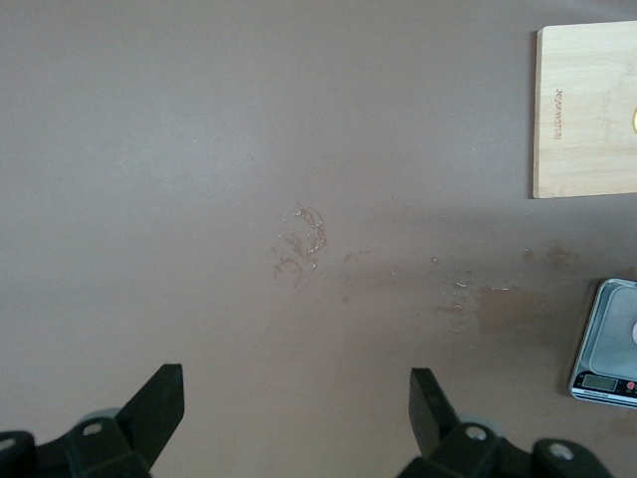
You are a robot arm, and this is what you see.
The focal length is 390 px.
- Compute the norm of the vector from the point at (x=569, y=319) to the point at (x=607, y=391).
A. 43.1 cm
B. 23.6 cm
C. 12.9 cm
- C.
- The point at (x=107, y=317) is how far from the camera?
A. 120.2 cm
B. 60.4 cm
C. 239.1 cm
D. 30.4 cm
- B.
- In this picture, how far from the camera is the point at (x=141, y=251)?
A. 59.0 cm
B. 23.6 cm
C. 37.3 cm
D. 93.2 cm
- A.
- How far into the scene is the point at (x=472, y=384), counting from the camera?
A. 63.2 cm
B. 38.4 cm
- A.
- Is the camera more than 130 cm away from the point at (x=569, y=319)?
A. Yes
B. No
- B.
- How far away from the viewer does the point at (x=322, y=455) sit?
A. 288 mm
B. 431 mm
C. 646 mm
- C.
